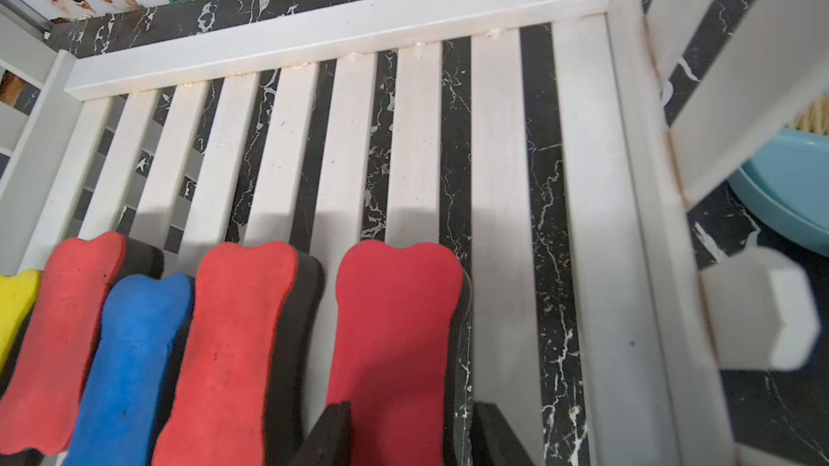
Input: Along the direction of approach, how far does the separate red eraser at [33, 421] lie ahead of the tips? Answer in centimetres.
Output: It's 1.7 centimetres.
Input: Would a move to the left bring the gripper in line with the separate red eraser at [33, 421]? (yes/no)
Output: Yes.
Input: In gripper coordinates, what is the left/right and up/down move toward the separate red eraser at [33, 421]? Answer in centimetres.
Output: Go 12.6 centimetres left and 2.5 centimetres down.
